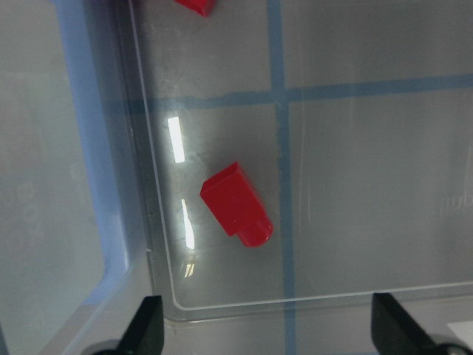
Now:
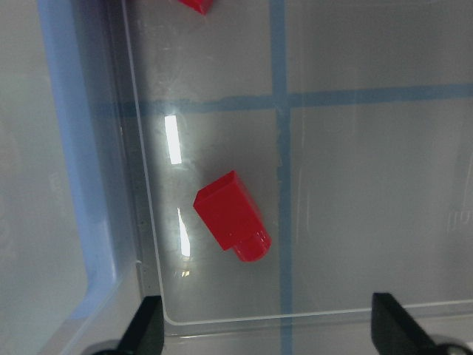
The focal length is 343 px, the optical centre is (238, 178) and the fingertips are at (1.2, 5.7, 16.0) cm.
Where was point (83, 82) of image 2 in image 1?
[96, 81]
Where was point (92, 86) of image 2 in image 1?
[104, 86]
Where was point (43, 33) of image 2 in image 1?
[61, 37]
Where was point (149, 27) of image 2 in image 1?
[155, 30]
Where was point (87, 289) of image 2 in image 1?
[104, 272]
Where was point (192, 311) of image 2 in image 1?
[200, 297]
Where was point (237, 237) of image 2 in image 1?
[241, 223]
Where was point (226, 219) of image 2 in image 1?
[230, 206]
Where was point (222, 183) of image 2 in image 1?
[226, 173]
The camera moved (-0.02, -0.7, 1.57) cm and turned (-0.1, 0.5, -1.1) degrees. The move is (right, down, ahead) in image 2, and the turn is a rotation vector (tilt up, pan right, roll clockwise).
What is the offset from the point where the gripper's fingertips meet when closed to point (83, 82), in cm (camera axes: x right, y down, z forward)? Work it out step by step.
Same point in image 1: (96, 81)
Lens distortion: small
Without the rotation = (96, 81) rotated by (0.1, -0.5, 1.1) degrees = (94, 77)
Disparity in x = 94 - 83 = 11 px
Pixels from centre = 94 - 238 = -144 px
Depth = (focal length × move right - pixels from centre × move ahead) / disparity = (343 × (-0.02) - (-144) × 1.57) / 11 = (-6.86 - (-226.08)) / 11 = 219.22 / 11 = 19.9 cm
Right of the camera = (x - centre x) × depth / focal length = (83 - 238) × 19.9 / 343 = -9.0 cm
Down from the camera = (y - centre y) × depth / focal length = (82 - 178) × 19.9 / 343 = -5.6 cm
Offset = (right, down, depth) - fingertips = (-9.0, -5.6, 19.9) - (1.2, 5.7, 16.0) = (-10.2, -11.3, 3.9) cm
If I closed now, would that point be between the fingertips? no
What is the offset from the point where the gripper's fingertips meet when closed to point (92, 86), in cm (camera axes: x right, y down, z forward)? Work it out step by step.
Same point in image 1: (104, 86)
Lens distortion: small
Without the rotation = (104, 86) rotated by (0.1, -0.5, 1.1) degrees = (102, 82)
Disparity in x = 102 - 92 = 10 px
Pixels from centre = 102 - 238 = -136 px
Depth = (focal length × move right - pixels from centre × move ahead) / disparity = (343 × (-0.02) - (-136) × 1.57) / 10 = (-6.86 - (-213.52)) / 10 = 206.66 / 10 = 20.7 cm
Right of the camera = (x - centre x) × depth / focal length = (92 - 238) × 20.7 / 343 = -8.8 cm
Down from the camera = (y - centre y) × depth / focal length = (86 - 178) × 20.7 / 343 = -5.6 cm
Offset = (right, down, depth) - fingertips = (-8.8, -5.6, 20.7) - (1.2, 5.7, 16.0) = (-10.0, -11.3, 4.7) cm
If I closed now, would that point be between the fingertips? no
